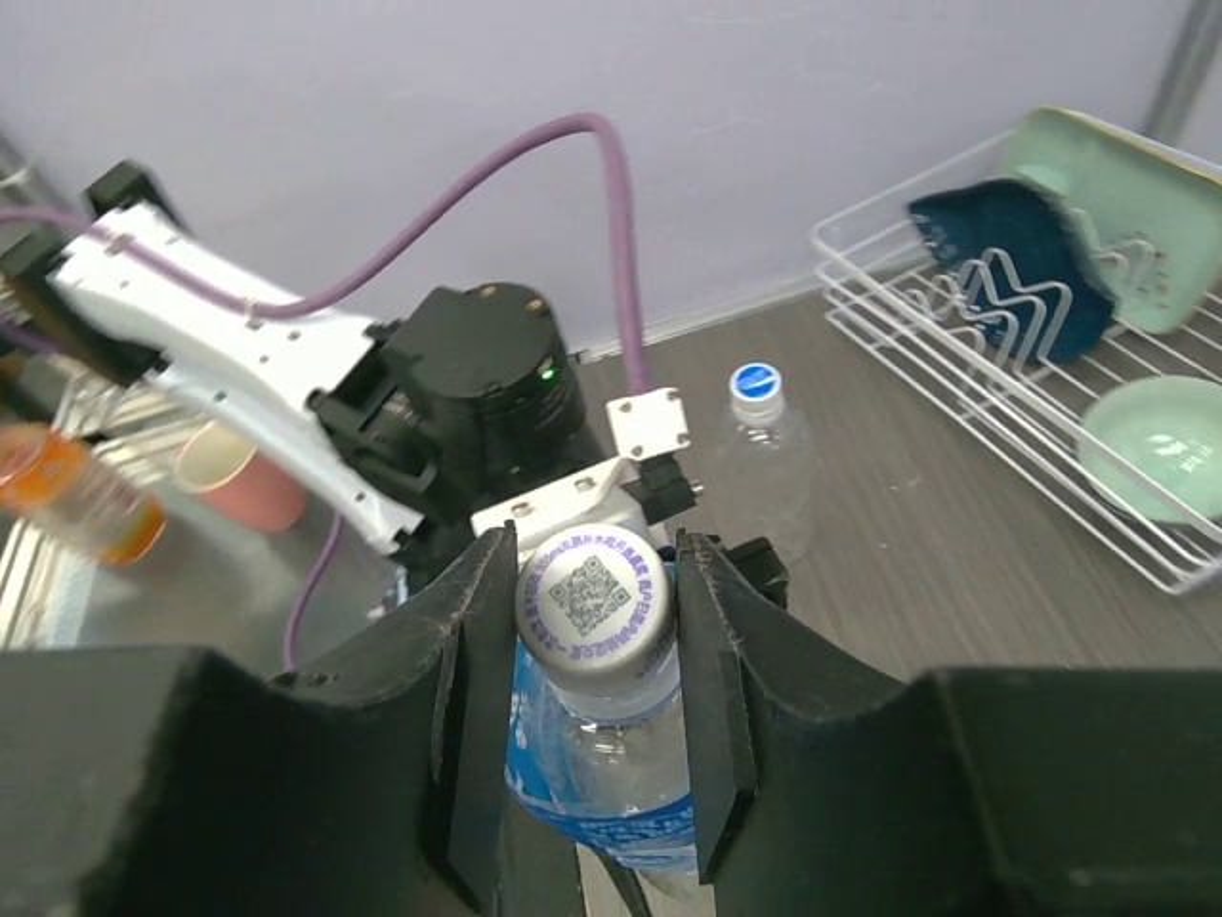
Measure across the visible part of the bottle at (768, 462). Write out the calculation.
True size ≈ 6.6 cm
Edge pixels: (718, 462), (814, 462)
Size in the image = 814 - 718 = 96 px
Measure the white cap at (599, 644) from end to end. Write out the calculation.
True size ≈ 3.9 cm
Edge pixels: (581, 526), (611, 721)
Size in the image = √((611 - 581)² + (721 - 526)²) = 197 px
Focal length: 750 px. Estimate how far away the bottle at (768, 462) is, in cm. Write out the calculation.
Depth = focal length · true size / size in the image = 750 · 6.6 / 96 = 51.6 cm
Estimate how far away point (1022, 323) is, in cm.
62.3
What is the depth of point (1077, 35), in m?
0.68
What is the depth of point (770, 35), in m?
0.63
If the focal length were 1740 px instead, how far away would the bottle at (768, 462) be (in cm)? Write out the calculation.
Depth = focal length · true size / size in the image = 1740 · 6.6 / 96 = 119.6 cm
